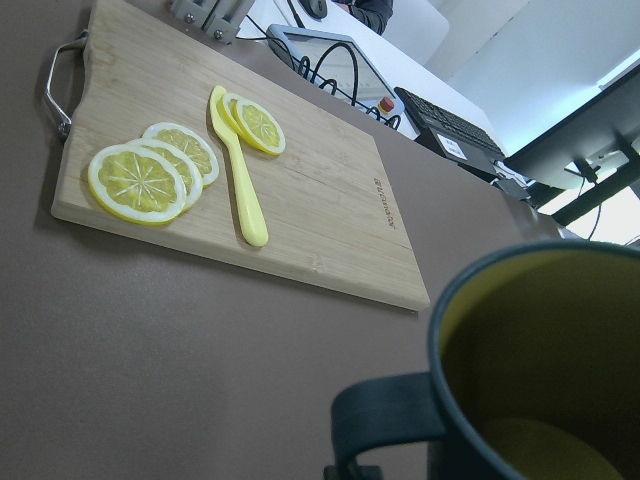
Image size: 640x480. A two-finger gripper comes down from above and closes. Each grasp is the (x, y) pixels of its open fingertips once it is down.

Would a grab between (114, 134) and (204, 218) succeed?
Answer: Yes

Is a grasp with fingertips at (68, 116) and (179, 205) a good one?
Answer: No

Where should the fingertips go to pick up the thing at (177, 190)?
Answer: [[100, 137], [193, 228]]

